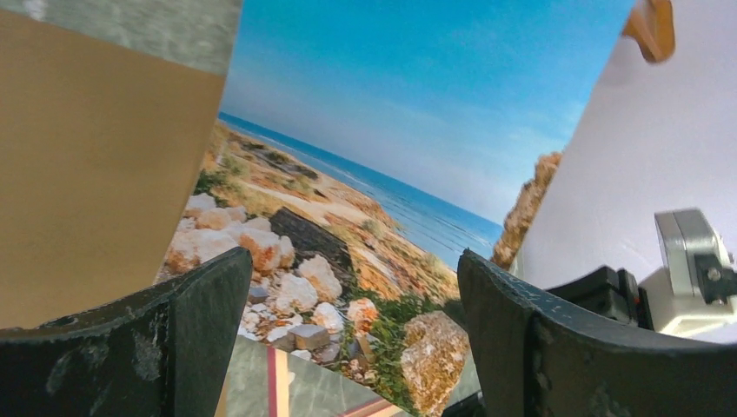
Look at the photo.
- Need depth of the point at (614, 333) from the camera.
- Close to 69 mm.
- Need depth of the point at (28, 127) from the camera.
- Close to 306 mm.
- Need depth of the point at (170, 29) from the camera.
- Close to 387 mm.
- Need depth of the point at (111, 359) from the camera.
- Close to 69 mm.
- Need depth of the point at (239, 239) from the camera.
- Close to 368 mm.
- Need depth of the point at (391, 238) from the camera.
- Close to 318 mm.
